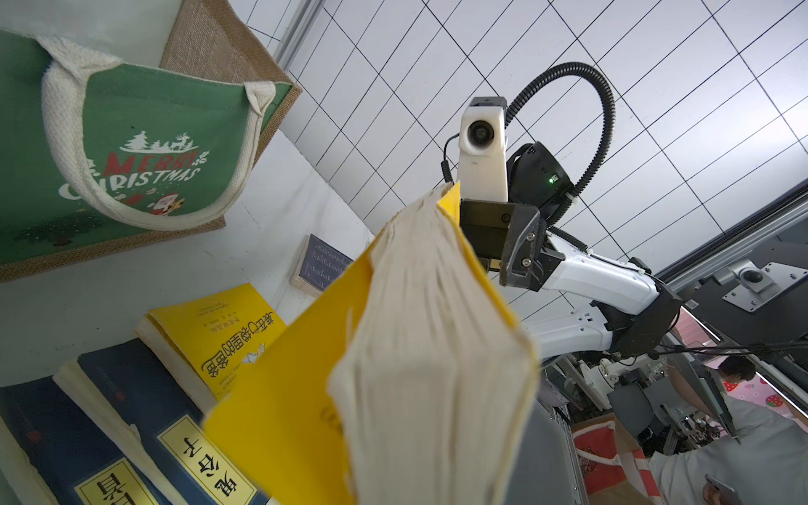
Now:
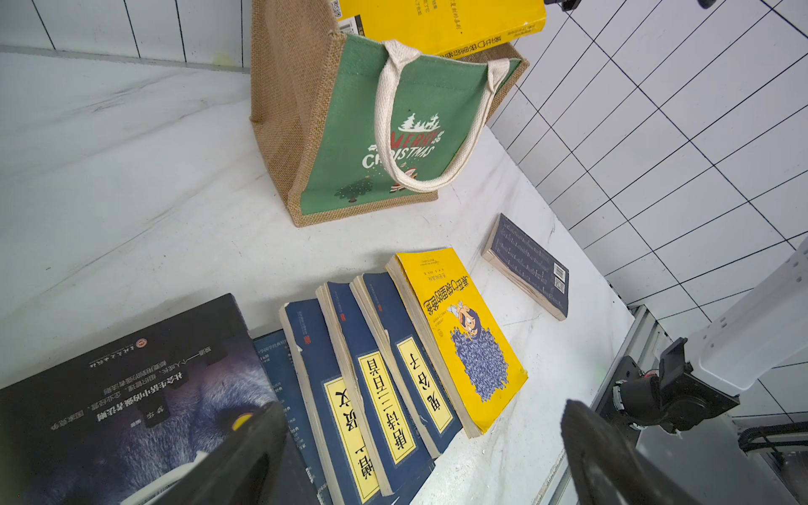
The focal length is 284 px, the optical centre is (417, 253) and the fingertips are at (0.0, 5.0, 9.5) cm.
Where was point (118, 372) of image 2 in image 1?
out of view
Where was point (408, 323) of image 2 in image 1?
[179, 398]
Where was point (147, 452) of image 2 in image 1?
out of view
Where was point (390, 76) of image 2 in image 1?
[64, 85]
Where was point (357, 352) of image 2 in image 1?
[72, 480]
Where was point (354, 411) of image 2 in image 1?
out of view
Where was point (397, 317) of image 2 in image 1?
[156, 398]
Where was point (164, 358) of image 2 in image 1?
out of view
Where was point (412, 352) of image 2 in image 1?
[187, 435]
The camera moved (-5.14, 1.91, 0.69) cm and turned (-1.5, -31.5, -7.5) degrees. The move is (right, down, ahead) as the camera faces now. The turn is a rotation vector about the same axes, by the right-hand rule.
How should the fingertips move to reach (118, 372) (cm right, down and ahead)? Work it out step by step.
Same point in image 1: out of view, so can't triangulate
Estimated depth ~ 20.0 cm
Right of the camera ~ -21.1 cm
Down from the camera ~ 7.8 cm
From the fingertips = (right, down, depth) - fingertips = (-21.1, 7.8, 20.0) - (0.0, 5.0, 9.5) = (-21.1, 2.8, 10.5) cm
Between the fingers? no
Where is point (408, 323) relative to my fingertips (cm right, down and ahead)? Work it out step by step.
Same point in image 1: (179, 398)
Lens distortion: small
With the camera's turn undone = (179, 398) rotated by (1.5, 31.5, 7.5) degrees = (364, 341)
Disparity in x = 364 - 408 = -44 px
Pixels from centre = 364 - 417 = -53 px
Depth = (focal length * move right - pixels from centre * move ahead) / disparity = (284 * (-5.14) - (-53) * 0.69) / (-44) = (-1459.76 - (-36.57)) / (-44) = -1423.19 / (-44) = 32.3 cm
Right of the camera ~ -1.1 cm
Down from the camera ~ 7.4 cm
From the fingertips = (right, down, depth) - fingertips = (-1.1, 7.4, 32.3) - (0.0, 5.0, 9.5) = (-1.1, 2.4, 22.8) cm
Between the fingers? no
